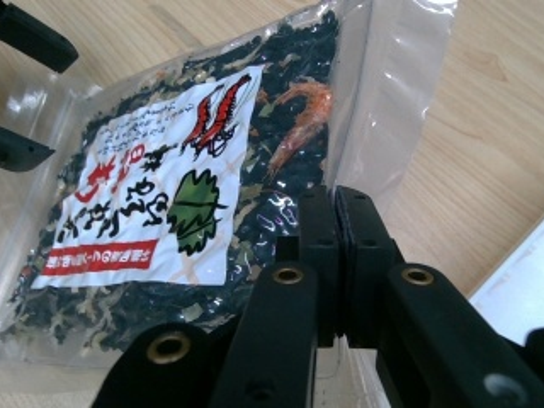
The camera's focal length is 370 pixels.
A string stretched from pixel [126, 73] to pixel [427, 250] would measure 24 cm.
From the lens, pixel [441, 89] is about 27 cm away.
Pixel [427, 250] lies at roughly 21 cm from the camera.
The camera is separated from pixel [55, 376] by 19 cm.
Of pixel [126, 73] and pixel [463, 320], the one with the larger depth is pixel [126, 73].
